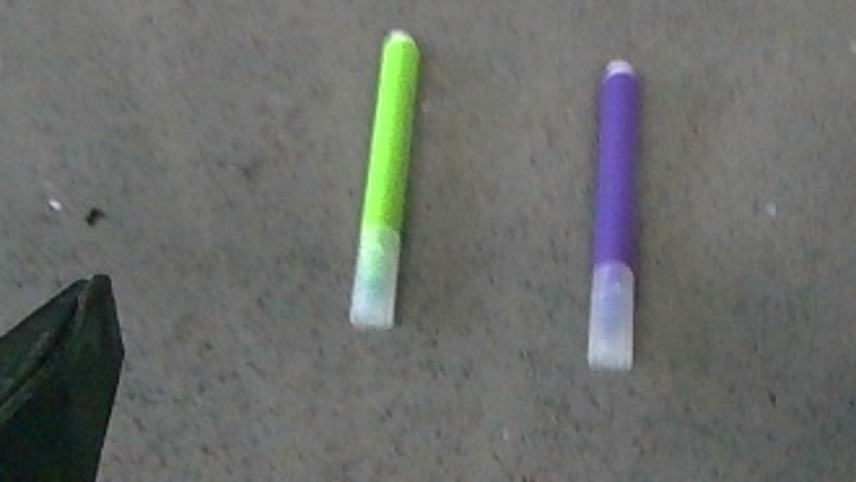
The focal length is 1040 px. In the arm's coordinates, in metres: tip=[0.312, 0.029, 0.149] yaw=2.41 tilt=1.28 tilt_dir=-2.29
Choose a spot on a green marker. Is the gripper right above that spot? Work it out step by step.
Green marker: at (395, 97)
Going straight down, the gripper lands: below the picture
Gap right in the picture: about -0.027 m
Gap up in the picture: about 0.244 m
Picture right, in the arm's axes = (cos(yaw), sin(yaw)) = (cos(2.41), sin(2.41)) = (-0.744, 0.668)
Picture up, in the arm's axes = (-sin(yaw), cos(yaw)) = (-0.668, -0.744)
Move = gap right * picture right + gap up * picture up = -0.027 * (-0.744, 0.668) + 0.244 * (-0.668, -0.744) = (-0.143, -0.200) m
Target = tip + move = (0.312, 0.029) + (-0.143, -0.200) = (0.169, -0.171) m
Distance to move = sqrt((-0.143)^2 + (-0.200)^2) = 0.246 m
Lined up (within 0.02 m)? 0.246 >= 0.02, so no
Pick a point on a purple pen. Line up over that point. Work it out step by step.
Purple pen: at (621, 89)
Going straight down, the gripper lands: below the picture
Gap right in the picture: about 0.067 m
Gap up in the picture: about 0.248 m
Picture right, in the arm's axes = (cos(yaw), sin(yaw)) = (cos(2.41), sin(2.41)) = (-0.744, 0.668)
Picture up, in the arm's axes = (-sin(yaw), cos(yaw)) = (-0.668, -0.744)
Move = gap right * picture right + gap up * picture up = 0.067 * (-0.744, 0.668) + 0.248 * (-0.668, -0.744) = (-0.216, -0.140) m
Target = tip + move = (0.312, 0.029) + (-0.216, -0.140) = (0.096, -0.111) m
Distance to move = sqrt((-0.216)^2 + (-0.140)^2) = 0.257 m
Lined up already (within 0.02 m)? 0.257 >= 0.02, so no
